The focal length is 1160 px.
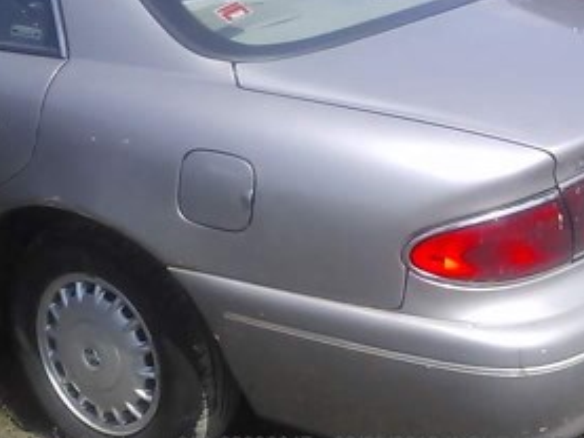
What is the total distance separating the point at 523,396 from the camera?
2447mm

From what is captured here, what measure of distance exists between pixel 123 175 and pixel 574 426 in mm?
1150

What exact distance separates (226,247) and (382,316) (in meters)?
0.38

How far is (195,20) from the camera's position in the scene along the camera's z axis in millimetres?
2847

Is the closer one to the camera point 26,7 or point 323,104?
point 323,104

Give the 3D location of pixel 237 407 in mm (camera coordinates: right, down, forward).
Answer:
(-138, 471, 2903)

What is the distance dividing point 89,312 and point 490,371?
1087mm

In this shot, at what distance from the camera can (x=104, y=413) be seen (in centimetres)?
310

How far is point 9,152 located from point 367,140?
3.24 feet

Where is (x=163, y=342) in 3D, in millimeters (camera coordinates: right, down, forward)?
(-315, 302, 2825)

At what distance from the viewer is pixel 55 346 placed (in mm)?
3123

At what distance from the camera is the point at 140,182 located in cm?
267

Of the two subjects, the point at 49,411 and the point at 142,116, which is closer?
the point at 142,116

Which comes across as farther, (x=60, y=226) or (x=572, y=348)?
(x=60, y=226)

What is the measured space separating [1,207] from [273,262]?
846mm

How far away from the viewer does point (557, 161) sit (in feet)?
8.08

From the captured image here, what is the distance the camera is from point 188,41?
2.77 m

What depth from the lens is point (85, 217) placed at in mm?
2813

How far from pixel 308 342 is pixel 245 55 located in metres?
0.70

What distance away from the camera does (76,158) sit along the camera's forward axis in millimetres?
2781

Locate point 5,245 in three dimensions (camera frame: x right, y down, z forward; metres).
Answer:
(-0.78, 0.07, 3.11)
